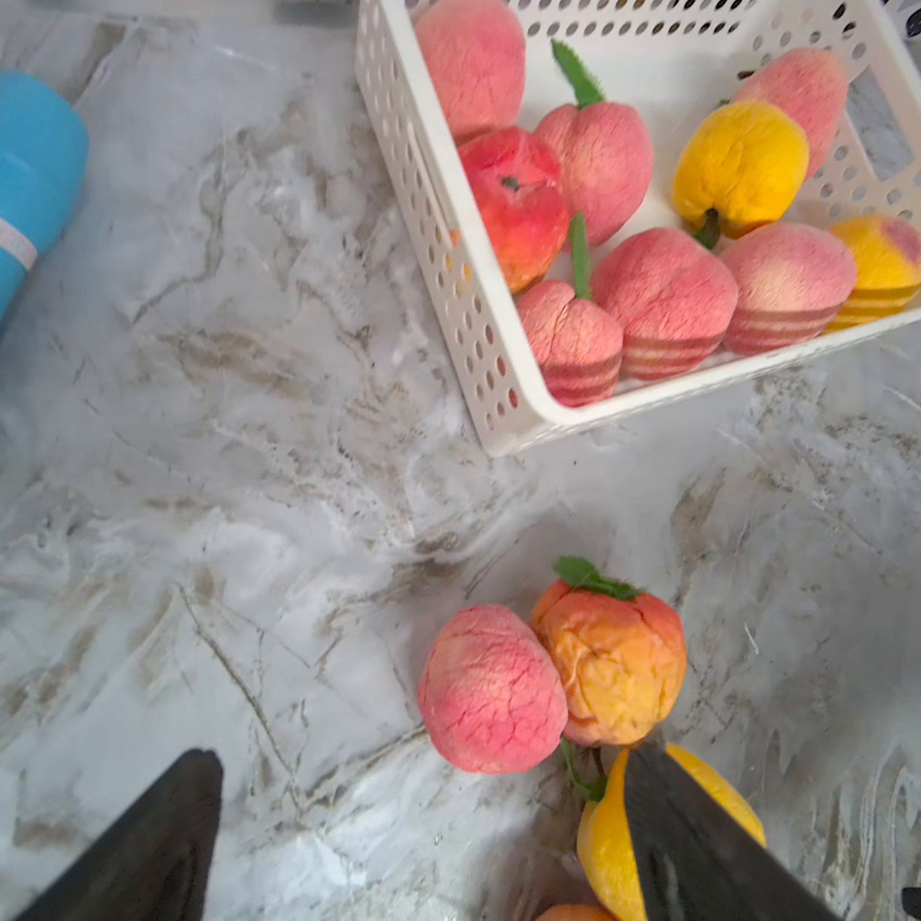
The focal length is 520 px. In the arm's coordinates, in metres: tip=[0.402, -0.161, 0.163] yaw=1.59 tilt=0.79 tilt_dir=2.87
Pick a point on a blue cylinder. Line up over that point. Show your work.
Blue cylinder: at (14, 148)
Where the gripper would land: (333, 695)
Error right in the image ≈ -0.139 m
Error up in the image ≈ 0.198 m
Image right, in the arm's axes = (cos(yaw), sin(yaw)) = (cos(1.59), sin(1.59)) = (-0.019, 1.000)
Image up, in the arm's axes = (-sin(yaw), cos(yaw)) = (-1.000, -0.019)
Move = error right × image right + error up × image up = -0.139 × (-0.019, 1.000) + 0.198 × (-1.000, -0.019) = (-0.195, -0.143) m
Goal = tip + move = (0.402, -0.161) + (-0.195, -0.143) = (0.207, -0.304) m
Distance to move = √((-0.195)² + (-0.143)²) = 0.242 m
Lined up before the move (within 0.02 m)? 0.242 ≥ 0.02, so no
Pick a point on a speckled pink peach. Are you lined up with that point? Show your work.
Speckled pink peach: at (490, 695)
Where the gripper would land: (333, 695)
Error right in the image ≈ 0.050 m
Error up in the image ≈ 0.003 m
Image right, in the arm's axes = (cos(yaw), sin(yaw)) = (cos(1.59), sin(1.59)) = (-0.019, 1.000)
Image up, in the arm's axes = (-sin(yaw), cos(yaw)) = (-1.000, -0.019)
Move = error right × image right + error up × image up = 0.050 × (-0.019, 1.000) + 0.003 × (-1.000, -0.019) = (-0.004, 0.050) m
Goal = tip + move = (0.402, -0.161) + (-0.004, 0.050) = (0.398, -0.111) m
Distance to move = √((-0.004)² + 0.050²) = 0.050 m
Lined up (within 0.02 m)? 0.050 ≥ 0.02, so no
